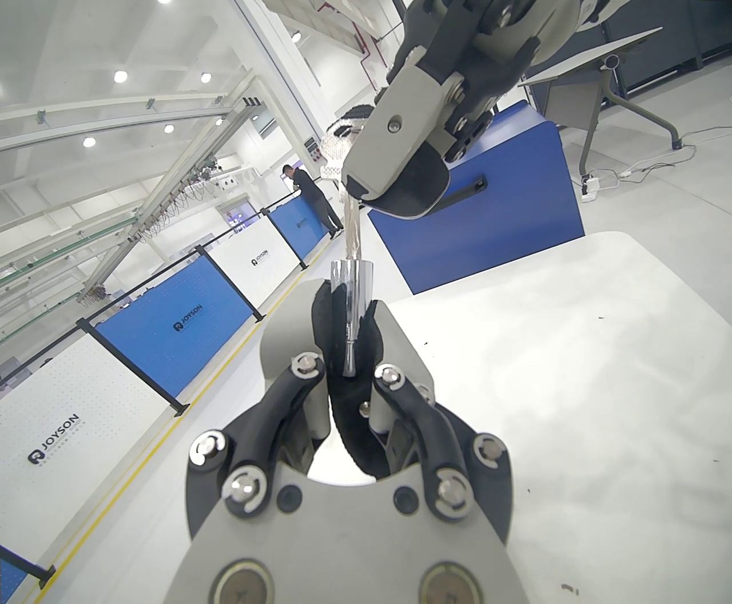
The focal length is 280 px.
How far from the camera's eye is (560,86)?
214.1cm

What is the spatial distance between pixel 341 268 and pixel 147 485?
2.85 m

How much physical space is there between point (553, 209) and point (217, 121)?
598.1 cm

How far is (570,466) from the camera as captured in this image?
0.24 meters

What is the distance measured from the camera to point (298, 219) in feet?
16.55

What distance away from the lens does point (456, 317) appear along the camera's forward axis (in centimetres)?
51.9

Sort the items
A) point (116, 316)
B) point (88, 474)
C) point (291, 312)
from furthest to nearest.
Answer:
point (116, 316), point (88, 474), point (291, 312)

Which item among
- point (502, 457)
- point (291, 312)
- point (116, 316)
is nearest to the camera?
point (502, 457)

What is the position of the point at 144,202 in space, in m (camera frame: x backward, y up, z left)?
(-4.940, 1.969, 3.841)

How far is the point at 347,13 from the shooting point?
455.5 cm

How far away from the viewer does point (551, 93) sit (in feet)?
7.72

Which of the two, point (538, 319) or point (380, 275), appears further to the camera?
point (380, 275)

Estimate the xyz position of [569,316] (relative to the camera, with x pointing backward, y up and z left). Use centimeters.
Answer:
(-37.7, -1.1, -31.2)

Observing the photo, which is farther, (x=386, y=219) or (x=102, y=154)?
(x=102, y=154)

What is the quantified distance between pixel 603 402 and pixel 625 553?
140mm

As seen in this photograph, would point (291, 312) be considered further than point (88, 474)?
No

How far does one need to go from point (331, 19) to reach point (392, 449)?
7.60 metres

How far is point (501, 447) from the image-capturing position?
2.82 inches

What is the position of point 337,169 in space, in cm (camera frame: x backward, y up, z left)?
(-12.5, 6.4, 0.6)

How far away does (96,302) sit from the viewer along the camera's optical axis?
4440mm

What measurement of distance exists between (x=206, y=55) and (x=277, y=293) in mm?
3904

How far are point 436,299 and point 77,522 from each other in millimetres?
3384

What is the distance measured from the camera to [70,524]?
197.6 centimetres
